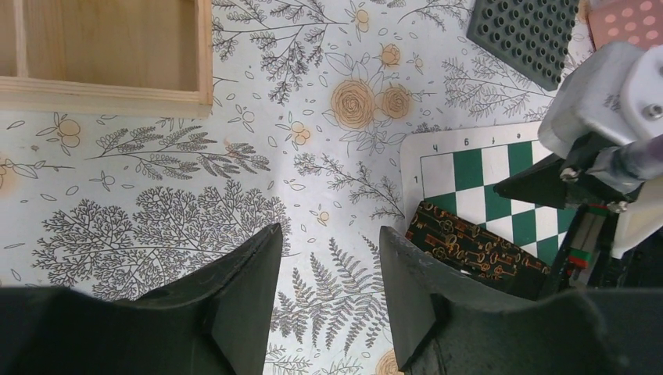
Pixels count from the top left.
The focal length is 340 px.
The wooden box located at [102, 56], left of the hand or right of it?
left

What's the horizontal offset of the chessboard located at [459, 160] from the tool tip in this view? (in mm) Digits only. Count left as positive.
-121

What's the approach distance from the fingertips to the chessboard? (in mm) Digits only.
145

